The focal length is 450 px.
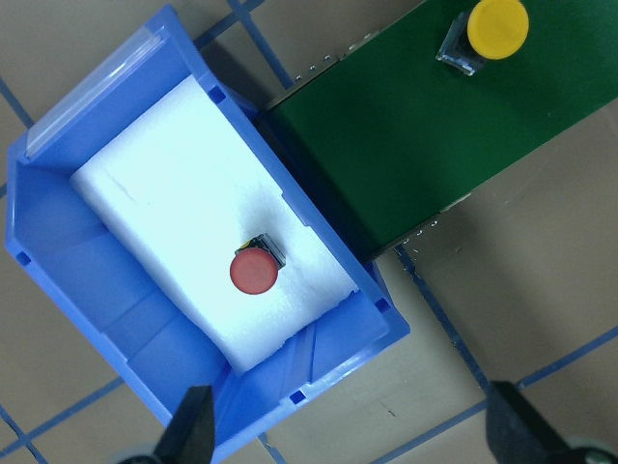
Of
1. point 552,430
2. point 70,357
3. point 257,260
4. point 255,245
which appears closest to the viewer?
point 552,430

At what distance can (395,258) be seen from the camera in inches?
18.02

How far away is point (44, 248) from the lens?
34.6 centimetres

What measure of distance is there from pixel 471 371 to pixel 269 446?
23.7cm

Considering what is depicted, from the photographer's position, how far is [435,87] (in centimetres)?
36.0

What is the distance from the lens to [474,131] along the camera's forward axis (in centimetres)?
36.4

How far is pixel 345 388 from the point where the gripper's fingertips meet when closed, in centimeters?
34.4

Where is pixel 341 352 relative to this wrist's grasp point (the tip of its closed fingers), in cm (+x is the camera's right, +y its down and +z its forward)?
(1.1, 3.6, 19.1)

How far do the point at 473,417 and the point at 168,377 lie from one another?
326 millimetres

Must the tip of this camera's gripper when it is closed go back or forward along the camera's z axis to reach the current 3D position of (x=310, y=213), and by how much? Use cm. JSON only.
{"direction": "forward", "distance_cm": 15.3}

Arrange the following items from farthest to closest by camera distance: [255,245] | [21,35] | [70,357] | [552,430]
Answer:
1. [70,357]
2. [21,35]
3. [255,245]
4. [552,430]

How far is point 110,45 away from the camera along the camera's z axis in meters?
0.430

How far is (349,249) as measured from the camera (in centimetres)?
31.8

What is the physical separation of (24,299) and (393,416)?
41.8cm

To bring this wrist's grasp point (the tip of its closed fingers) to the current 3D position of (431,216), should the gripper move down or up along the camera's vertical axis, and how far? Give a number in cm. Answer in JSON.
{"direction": "up", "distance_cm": 7.2}

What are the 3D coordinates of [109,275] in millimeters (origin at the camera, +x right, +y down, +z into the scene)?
(-177, 36, 392)

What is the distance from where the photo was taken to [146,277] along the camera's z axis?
0.434m

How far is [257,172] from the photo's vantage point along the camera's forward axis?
41.3 centimetres

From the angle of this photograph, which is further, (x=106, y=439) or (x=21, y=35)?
(x=106, y=439)

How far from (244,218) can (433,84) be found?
7.94 inches

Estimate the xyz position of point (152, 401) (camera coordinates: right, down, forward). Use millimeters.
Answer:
(-123, 130, 346)

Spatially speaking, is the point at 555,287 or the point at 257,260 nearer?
the point at 257,260

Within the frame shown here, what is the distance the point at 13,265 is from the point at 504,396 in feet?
1.665

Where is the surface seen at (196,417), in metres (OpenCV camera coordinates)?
(-0.032, 0.052, 0.126)

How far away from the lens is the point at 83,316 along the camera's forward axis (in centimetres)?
33.6

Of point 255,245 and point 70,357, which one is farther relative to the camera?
point 70,357

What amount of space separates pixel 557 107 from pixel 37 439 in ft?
2.069
